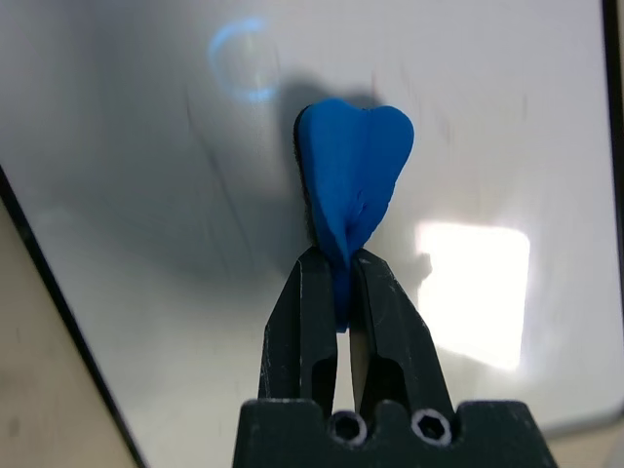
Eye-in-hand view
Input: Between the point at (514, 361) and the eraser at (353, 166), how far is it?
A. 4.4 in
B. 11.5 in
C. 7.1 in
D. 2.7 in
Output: A
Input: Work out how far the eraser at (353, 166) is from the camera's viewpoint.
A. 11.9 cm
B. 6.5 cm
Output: A
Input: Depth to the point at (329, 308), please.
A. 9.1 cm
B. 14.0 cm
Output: A
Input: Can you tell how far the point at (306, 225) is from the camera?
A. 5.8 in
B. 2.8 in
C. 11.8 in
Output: A
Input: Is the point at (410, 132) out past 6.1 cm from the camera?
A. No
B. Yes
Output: B
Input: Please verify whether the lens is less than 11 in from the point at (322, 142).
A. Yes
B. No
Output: A
